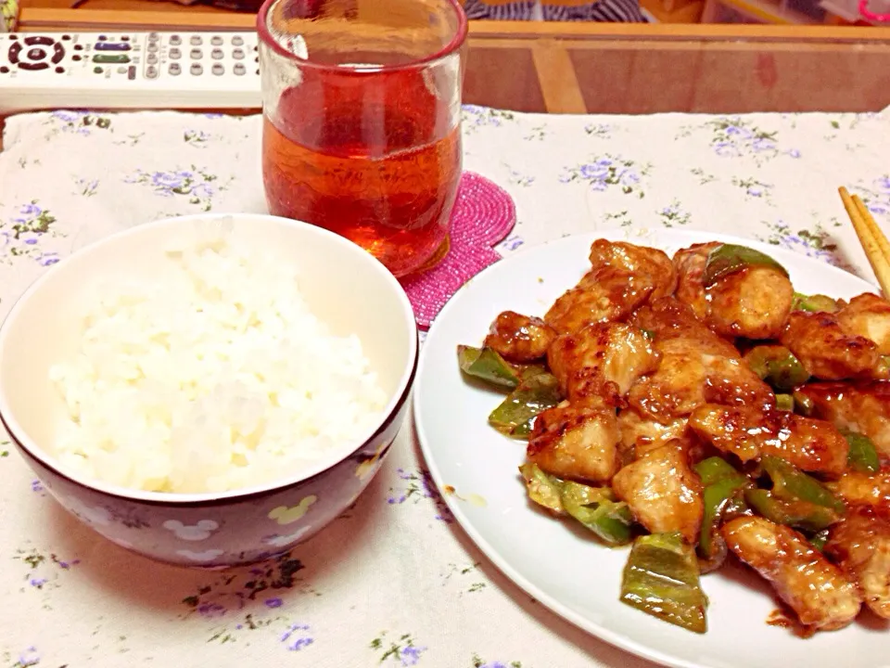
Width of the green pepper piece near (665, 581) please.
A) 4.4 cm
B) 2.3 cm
B

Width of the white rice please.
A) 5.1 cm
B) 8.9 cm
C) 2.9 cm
B

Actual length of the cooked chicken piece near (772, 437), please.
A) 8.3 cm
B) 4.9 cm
B

